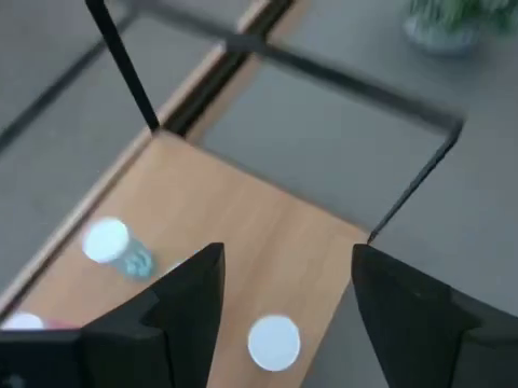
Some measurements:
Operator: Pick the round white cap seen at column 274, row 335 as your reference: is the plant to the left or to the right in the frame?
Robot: right
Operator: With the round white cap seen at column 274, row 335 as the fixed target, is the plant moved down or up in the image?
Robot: down
